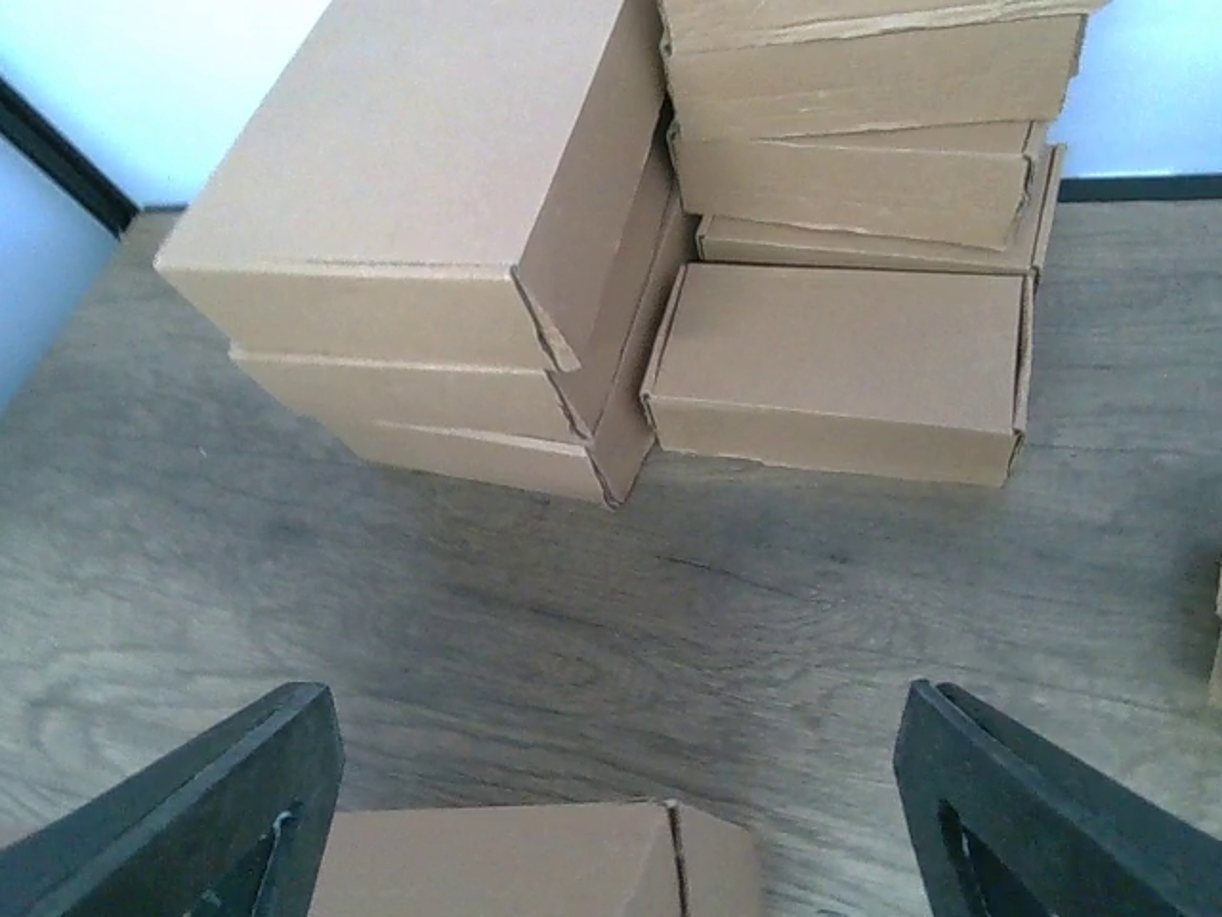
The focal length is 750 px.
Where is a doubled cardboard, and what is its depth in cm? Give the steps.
Pixel: (936, 182)
Edge pixels: (682, 187), (1026, 187)
Size in the image = 1026 - 682 = 344 px
Real size ≈ 17.6 cm
Distance = focal length × real size / size in the image = 750 × 17.6 / 344 = 38.4 cm
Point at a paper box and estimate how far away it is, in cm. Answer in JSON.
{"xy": [613, 858], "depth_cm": 16.5}
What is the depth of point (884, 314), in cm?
37.6
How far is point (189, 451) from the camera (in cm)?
53.6
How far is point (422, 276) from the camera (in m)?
0.282
